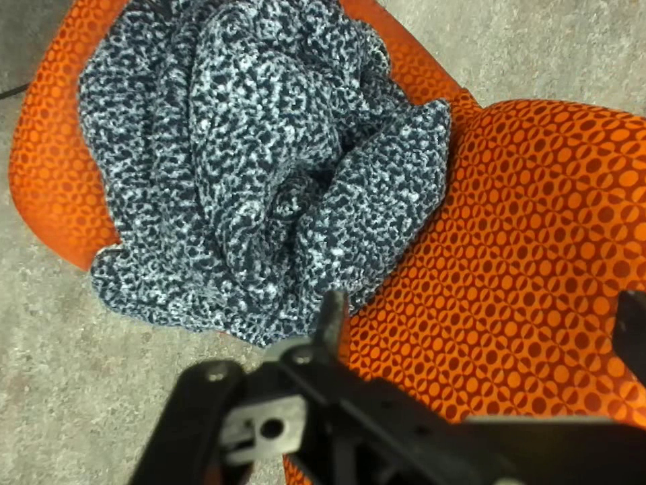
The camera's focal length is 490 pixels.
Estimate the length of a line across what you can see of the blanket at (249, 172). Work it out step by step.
Real span: about 35.4 cm
Edges: (100, 172), (445, 172)
Span in pixels = 445 - 100 = 345 px
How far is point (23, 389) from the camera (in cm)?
117.8
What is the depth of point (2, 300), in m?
1.11
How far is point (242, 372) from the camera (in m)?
0.11
